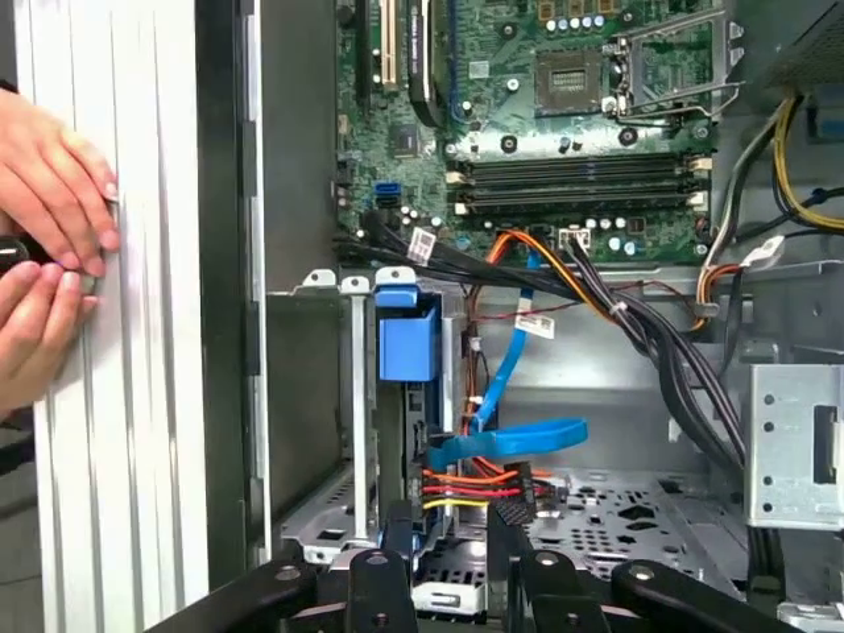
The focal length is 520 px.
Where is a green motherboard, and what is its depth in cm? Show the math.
Location: (493, 115)
Opposite edges: (337, 127), (714, 133)
Apparent span = √((714 − 337)² + (133 − 127)²) = 377 px
True span ≈ 24.8 cm
Distance = focal length × true span ÷ apparent span = 520 × 24.8 ÷ 377 = 34.2 cm
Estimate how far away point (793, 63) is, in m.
0.261
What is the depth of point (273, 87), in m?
0.263
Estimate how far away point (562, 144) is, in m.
0.339
